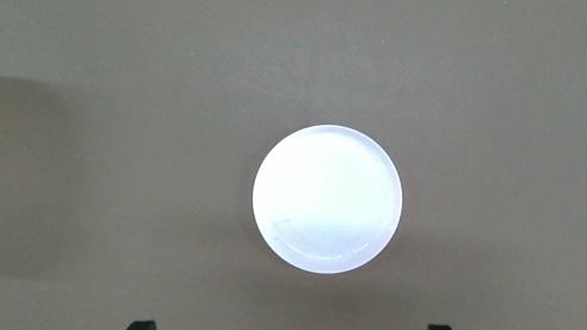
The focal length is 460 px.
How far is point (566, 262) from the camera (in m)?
0.587
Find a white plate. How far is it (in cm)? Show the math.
Position in the image: (327, 195)
Opposite edges: (253, 199), (401, 199)
Apparent size = 401 - 253 = 148 px
Physical size ~ 18.3 cm
Depth = focal length * physical size / apparent size = 460 * 18.3 / 148 = 56.9 cm
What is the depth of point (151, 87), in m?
0.578
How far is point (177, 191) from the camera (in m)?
0.586
